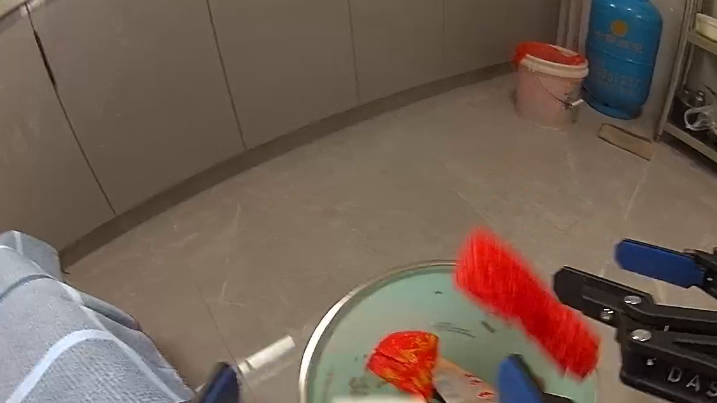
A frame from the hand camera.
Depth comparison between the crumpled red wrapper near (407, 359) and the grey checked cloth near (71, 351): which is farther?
That would be the crumpled red wrapper.

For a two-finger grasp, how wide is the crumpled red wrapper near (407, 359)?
Something like 0.061 metres.

